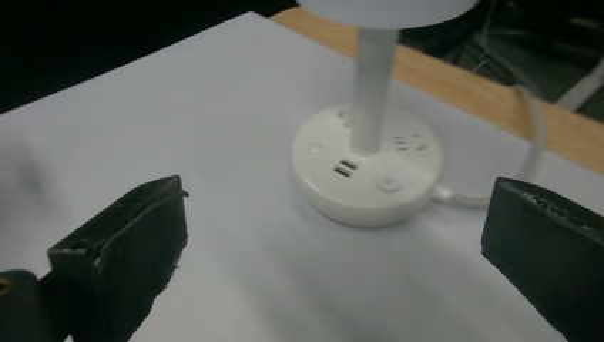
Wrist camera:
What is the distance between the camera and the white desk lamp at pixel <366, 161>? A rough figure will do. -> About 230 millimetres.
